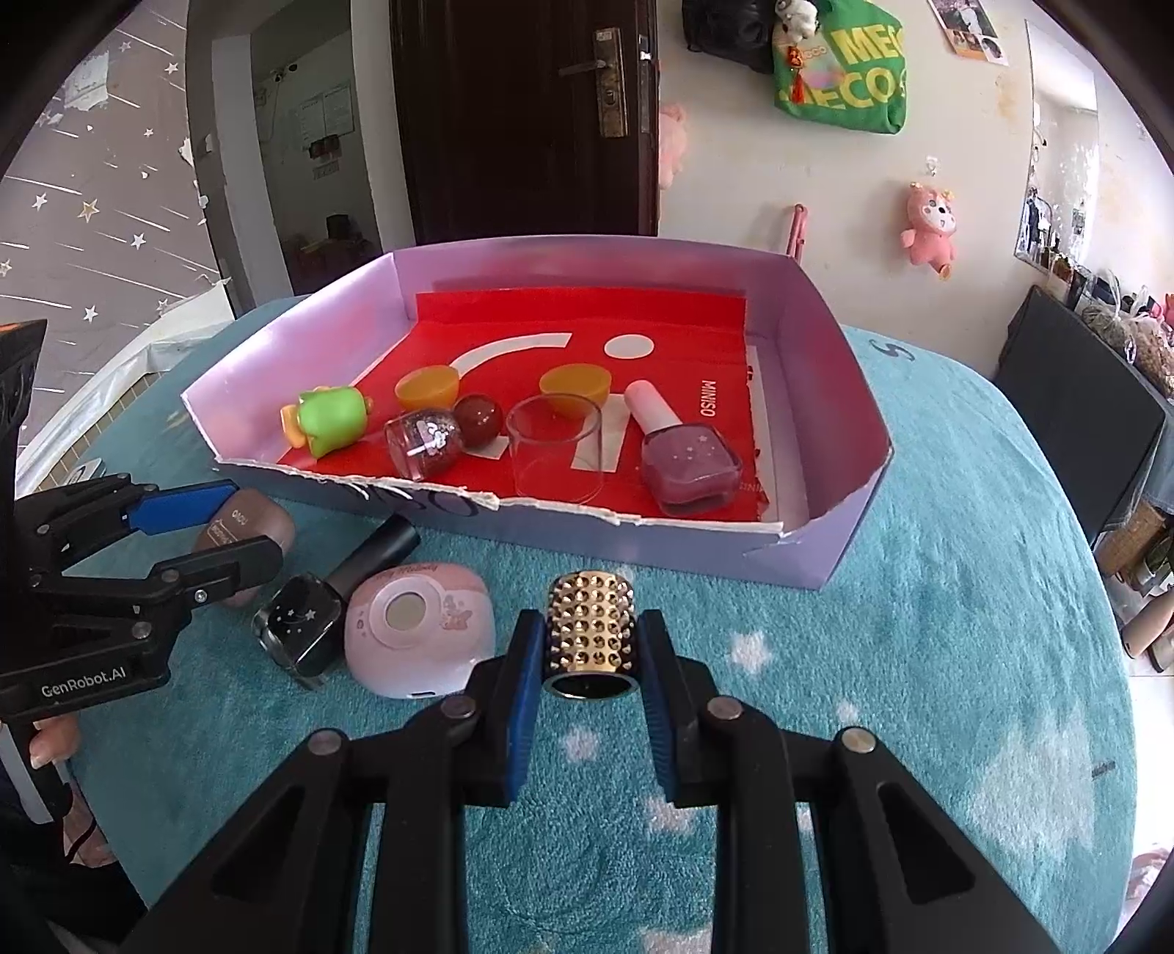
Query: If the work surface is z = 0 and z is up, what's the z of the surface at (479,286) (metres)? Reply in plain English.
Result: It's 0.030 m up.
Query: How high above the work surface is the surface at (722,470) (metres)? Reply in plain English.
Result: It's 0.020 m up.
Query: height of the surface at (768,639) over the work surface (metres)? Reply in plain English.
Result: Its height is 0.000 m.
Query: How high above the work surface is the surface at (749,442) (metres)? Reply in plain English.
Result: Its height is 0.000 m.
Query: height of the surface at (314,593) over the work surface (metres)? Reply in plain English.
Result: Its height is 0.019 m.
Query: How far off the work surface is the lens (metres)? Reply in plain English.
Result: It's 0.134 m up.
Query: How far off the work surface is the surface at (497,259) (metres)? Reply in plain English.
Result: Its height is 0.052 m.
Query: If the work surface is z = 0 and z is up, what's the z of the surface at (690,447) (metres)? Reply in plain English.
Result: It's 0.021 m up.
